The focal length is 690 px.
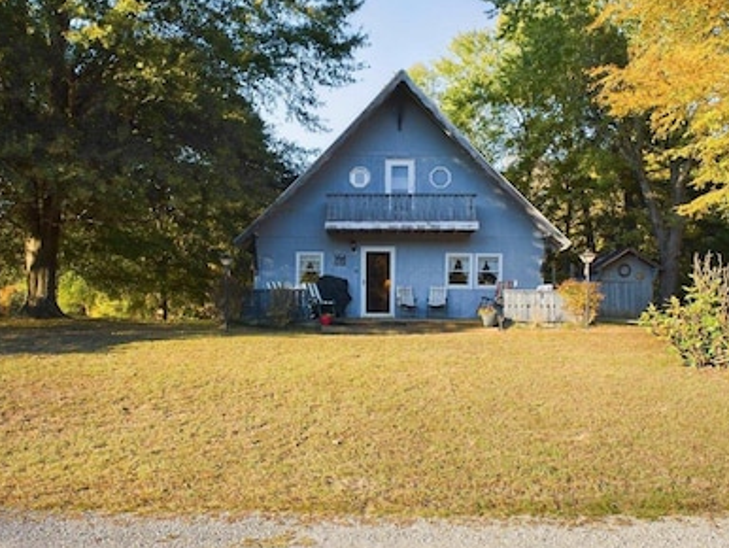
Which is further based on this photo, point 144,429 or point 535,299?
point 535,299

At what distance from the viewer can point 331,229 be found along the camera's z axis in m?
21.2

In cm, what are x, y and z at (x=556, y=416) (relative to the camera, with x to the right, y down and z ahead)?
(233, 174, 845)

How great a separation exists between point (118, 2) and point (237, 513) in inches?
563

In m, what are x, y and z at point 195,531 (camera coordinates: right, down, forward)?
(-1.24, 1.89, 5.02)

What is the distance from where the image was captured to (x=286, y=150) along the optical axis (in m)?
25.9

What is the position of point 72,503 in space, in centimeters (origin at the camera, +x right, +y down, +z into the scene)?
(-240, 188, 560)

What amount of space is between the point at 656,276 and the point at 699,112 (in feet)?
43.7

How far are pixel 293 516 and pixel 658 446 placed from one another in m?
4.11

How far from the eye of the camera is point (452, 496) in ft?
19.2

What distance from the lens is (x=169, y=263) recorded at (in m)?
26.7

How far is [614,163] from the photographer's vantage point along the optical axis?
2843 centimetres

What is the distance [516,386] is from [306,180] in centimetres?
1309

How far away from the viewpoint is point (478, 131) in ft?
113

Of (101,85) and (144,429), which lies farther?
(101,85)

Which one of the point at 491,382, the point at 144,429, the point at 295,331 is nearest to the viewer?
the point at 144,429

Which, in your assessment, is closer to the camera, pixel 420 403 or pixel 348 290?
pixel 420 403

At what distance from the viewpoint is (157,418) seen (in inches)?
325

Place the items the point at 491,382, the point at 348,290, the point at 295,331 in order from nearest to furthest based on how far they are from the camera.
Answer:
the point at 491,382
the point at 295,331
the point at 348,290

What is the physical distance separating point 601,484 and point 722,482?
1100 mm

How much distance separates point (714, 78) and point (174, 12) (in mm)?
13383

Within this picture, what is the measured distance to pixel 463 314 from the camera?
2207 cm

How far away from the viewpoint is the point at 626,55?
91.1ft
